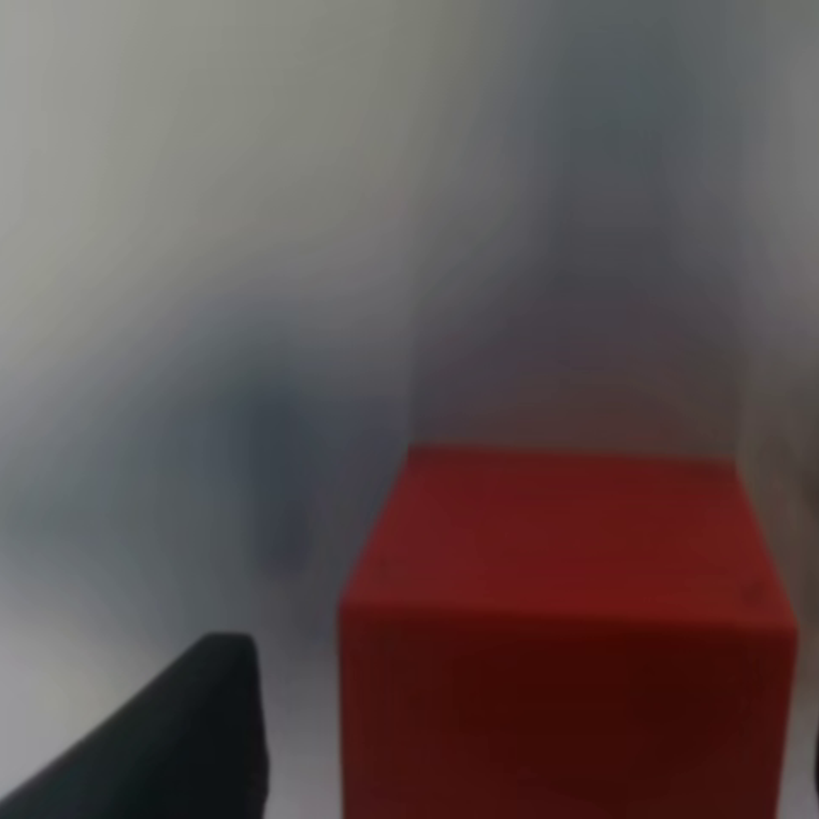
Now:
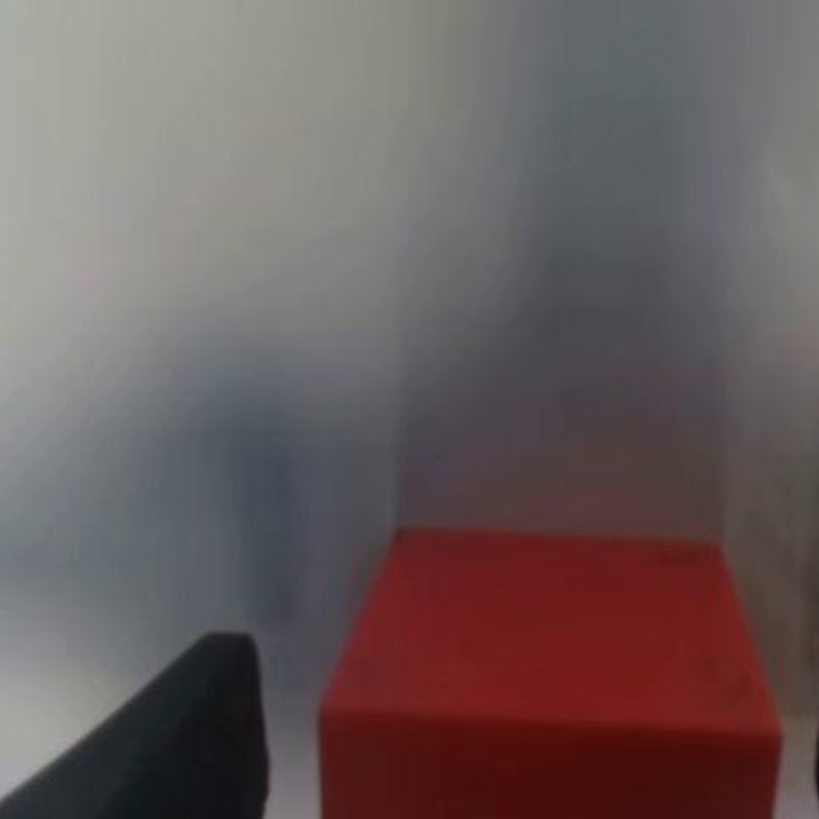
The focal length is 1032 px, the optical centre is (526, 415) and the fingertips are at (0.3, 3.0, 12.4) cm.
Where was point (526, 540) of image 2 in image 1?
[540, 459]
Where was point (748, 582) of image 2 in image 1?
[760, 499]
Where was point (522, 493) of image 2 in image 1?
[537, 414]
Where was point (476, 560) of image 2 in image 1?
[491, 477]
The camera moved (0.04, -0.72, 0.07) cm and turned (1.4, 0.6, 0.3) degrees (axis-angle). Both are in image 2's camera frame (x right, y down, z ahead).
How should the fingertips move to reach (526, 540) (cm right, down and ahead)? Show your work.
Match in image 1: (540, 459)
Lens distortion: small
Without the rotation = (540, 459) rotated by (-1.4, -0.6, -0.3) degrees = (529, 484)
Parallax in y = 484 - 540 = -56 px
Pixels from centre = 484 - 415 = 69 px
Depth = (focal length · move down - pixels from centre · move ahead) / parallax = (1032 · (-0.72) - 69 · 0.07) / (-56) = (-743.04 - 4.83) / (-56) = -747.87 / (-56) = 13.4 cm
Right of the camera = (x - centre x) · depth / focal length = (526 - 526) · 13.4 / 1032 = 0.0 cm
Down from the camera = (y - centre y) · depth / focal length = (540 - 415) · 13.4 / 1032 = 1.6 cm
From the fingertips = (right, down, depth) - fingertips = (0.0, 1.6, 13.4) - (0.3, 3.0, 12.4) = (-0.3, -1.4, 1.0) cm
Between the fingers? maybe
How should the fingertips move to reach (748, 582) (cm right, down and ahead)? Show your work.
Match in image 1: (760, 499)
Lens distortion: small
Without the rotation = (760, 499) rotated by (-1.4, -0.6, -0.3) degrees = (750, 523)
Parallax in y = 523 - 582 = -59 px
Pixels from centre = 523 - 415 = 108 px
Depth = (focal length · move down - pixels from centre · move ahead) / parallax = (1032 · (-0.72) - 108 · 0.07) / (-59) = (-743.04 - 7.56) / (-59) = -750.6 / (-59) = 12.7 cm
Right of the camera = (x - centre x) · depth / focal length = (748 - 526) · 12.7 / 1032 = 2.7 cm
Down from the camera = (y - centre y) · depth / focal length = (582 - 415) · 12.7 / 1032 = 2.1 cm
From the fingertips = (right, down, depth) - fingertips = (2.7, 2.1, 12.7) - (0.3, 3.0, 12.4) = (2.4, -0.9, 0.3) cm
Between the fingers? maybe
